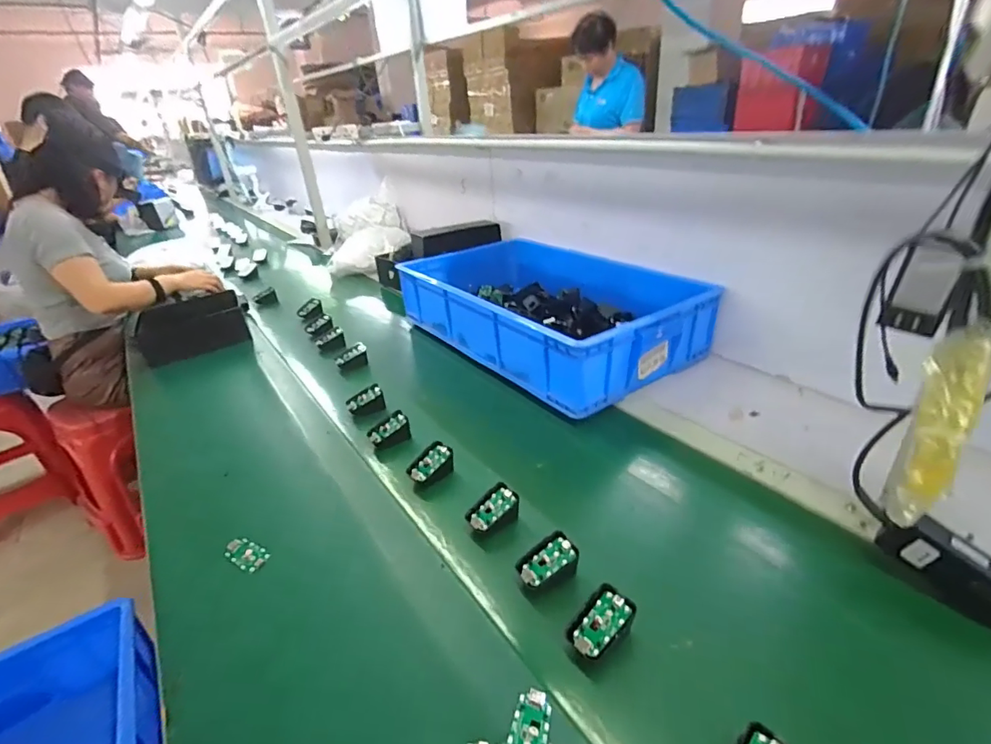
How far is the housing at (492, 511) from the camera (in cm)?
62.4
